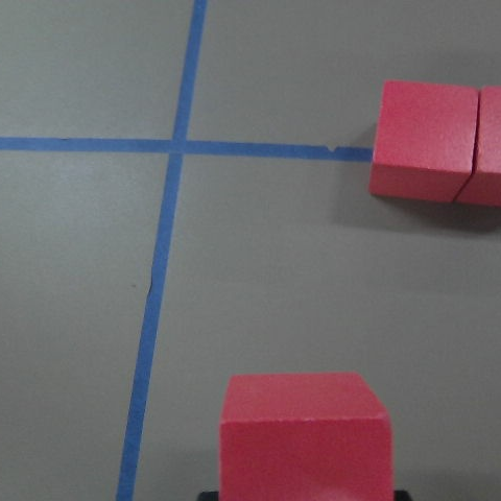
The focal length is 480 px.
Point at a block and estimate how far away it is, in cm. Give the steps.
Location: (307, 437)
Endpoints: (220, 436), (390, 436)
Size in pixels = 390 - 220 = 170 px
Physical size ≈ 4.7 cm
Depth = focal length · physical size / size in pixels = 480 · 4.7 / 170 = 13.3 cm
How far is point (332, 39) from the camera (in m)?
0.342
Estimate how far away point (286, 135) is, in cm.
32.9
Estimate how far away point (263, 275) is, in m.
0.308
